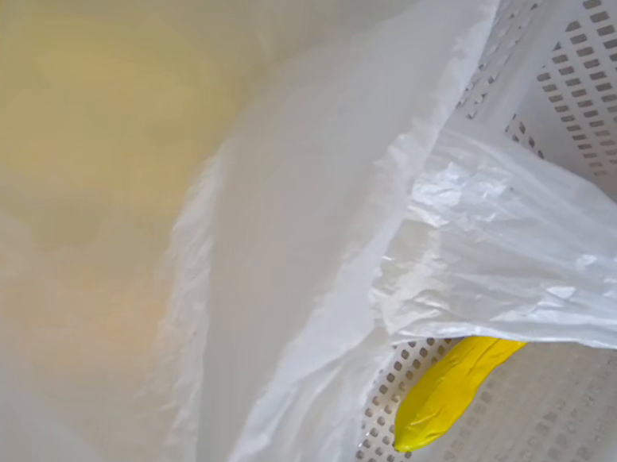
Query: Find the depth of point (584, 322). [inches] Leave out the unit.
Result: 6.8
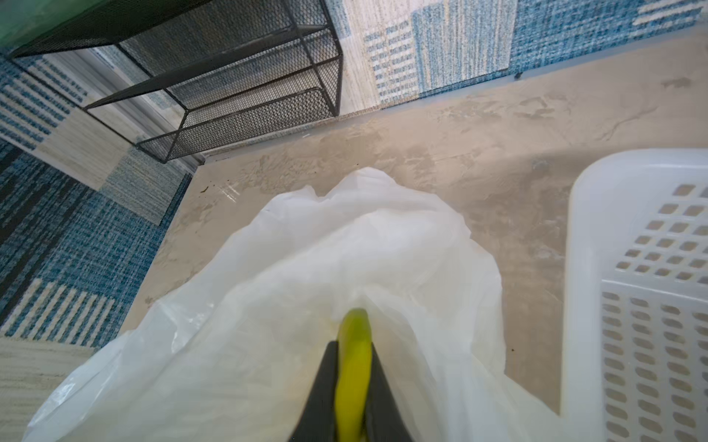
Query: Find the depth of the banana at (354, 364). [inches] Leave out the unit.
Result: 2.7
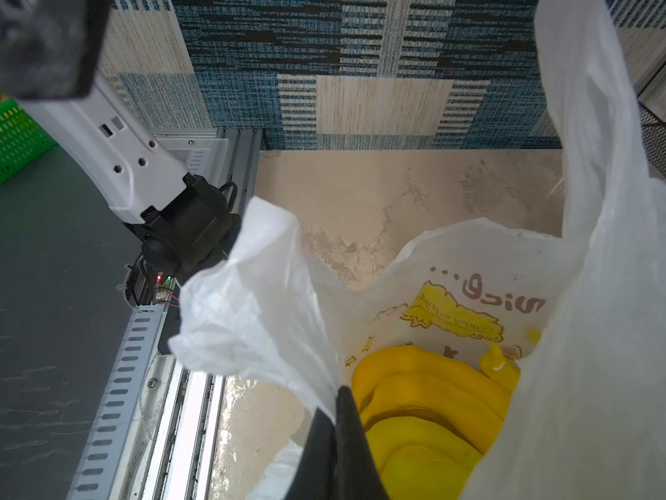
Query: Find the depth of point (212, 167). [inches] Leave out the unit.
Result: 20.3
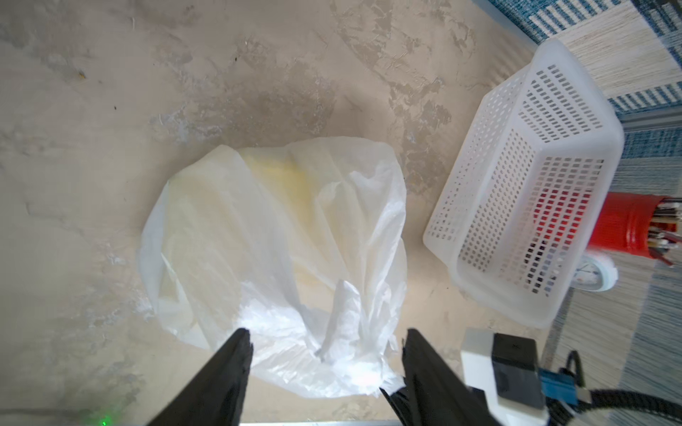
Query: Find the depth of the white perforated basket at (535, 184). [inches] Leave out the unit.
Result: 18.8
